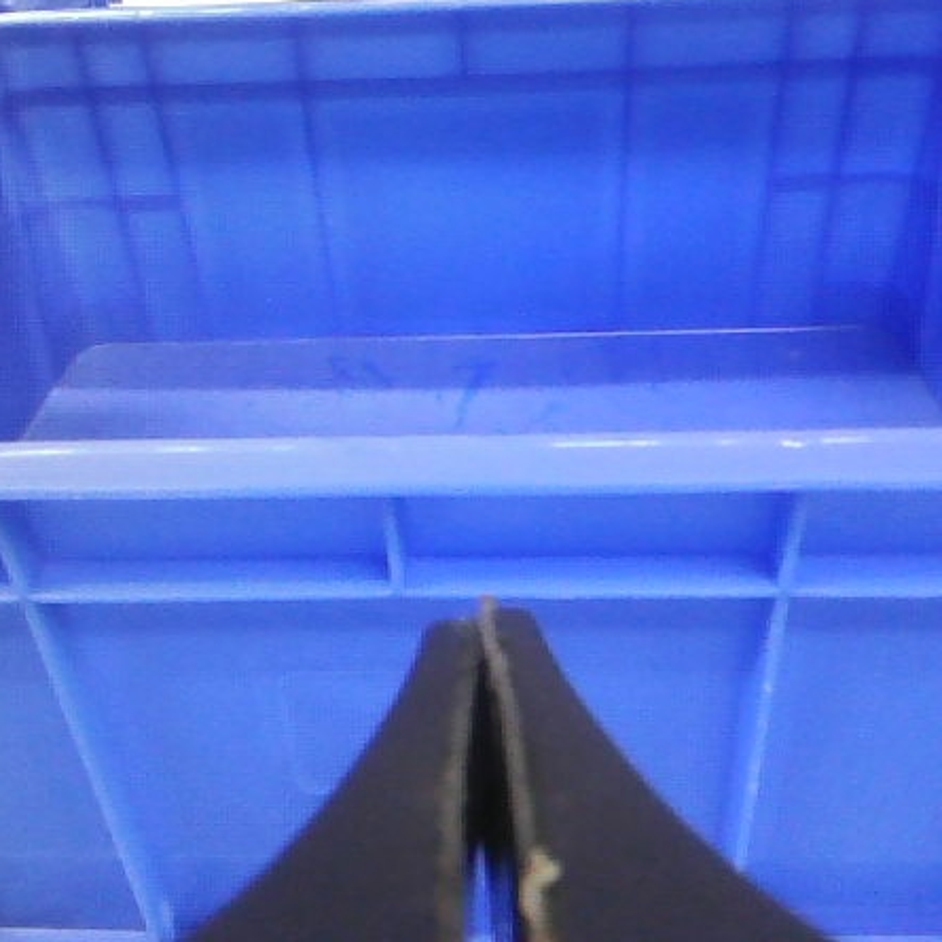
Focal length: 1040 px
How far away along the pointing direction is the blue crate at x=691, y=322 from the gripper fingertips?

Approximately 392 mm

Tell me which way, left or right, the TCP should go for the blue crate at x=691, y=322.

Right

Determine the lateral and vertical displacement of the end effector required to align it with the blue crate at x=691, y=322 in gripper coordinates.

106 mm right, then 67 mm down

